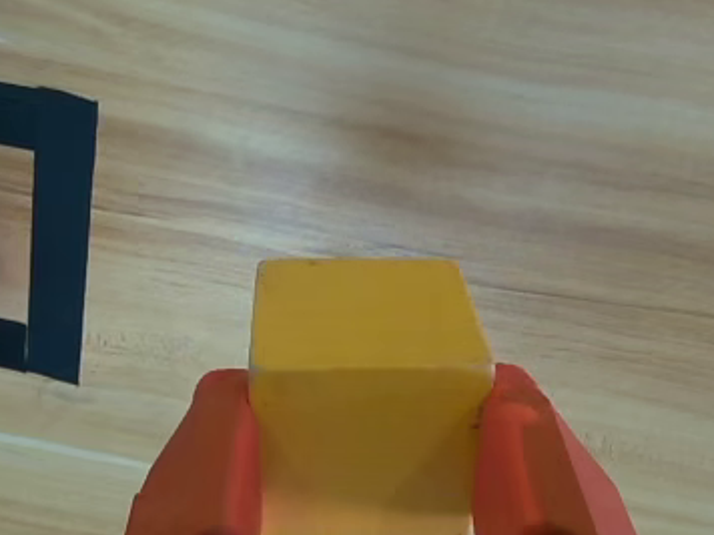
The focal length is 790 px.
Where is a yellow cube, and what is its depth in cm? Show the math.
Pixel: (374, 371)
Edges: (253, 404), (480, 404)
Span in the image = 480 - 253 = 227 px
Actual span ≈ 3.7 cm
Depth = focal length × actual span / span in the image = 790 × 3.7 / 227 = 12.9 cm
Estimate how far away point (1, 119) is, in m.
0.25
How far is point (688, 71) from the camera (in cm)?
23.0
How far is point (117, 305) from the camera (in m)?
0.28
